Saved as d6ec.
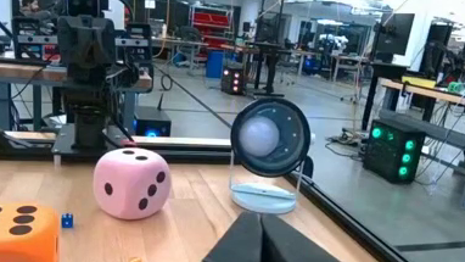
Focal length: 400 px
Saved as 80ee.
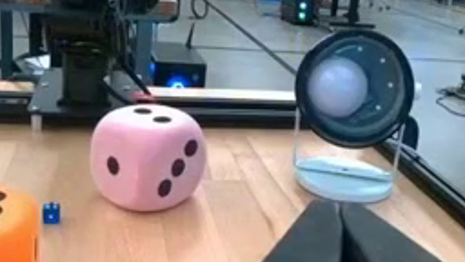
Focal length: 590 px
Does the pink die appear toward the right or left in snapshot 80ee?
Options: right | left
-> left
